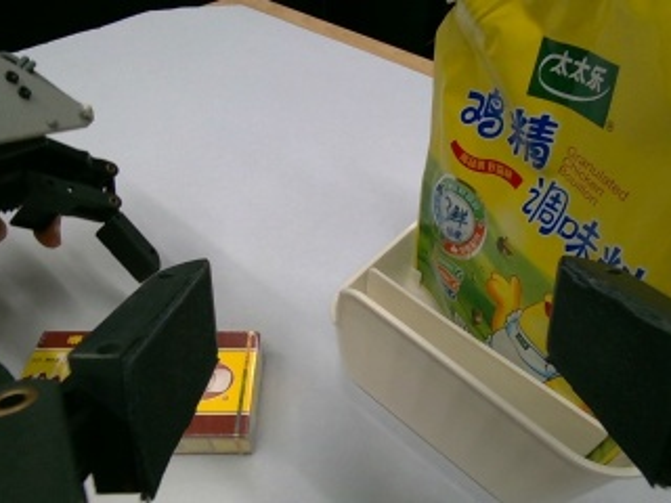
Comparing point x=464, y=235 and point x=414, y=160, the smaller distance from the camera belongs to point x=464, y=235.
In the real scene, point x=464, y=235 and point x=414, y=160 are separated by 8 inches, point to point.
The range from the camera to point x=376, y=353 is 8 inches.
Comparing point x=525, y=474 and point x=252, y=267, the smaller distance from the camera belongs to point x=525, y=474.
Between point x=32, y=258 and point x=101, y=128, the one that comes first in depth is point x=32, y=258.
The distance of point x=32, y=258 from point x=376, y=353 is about 10 inches.
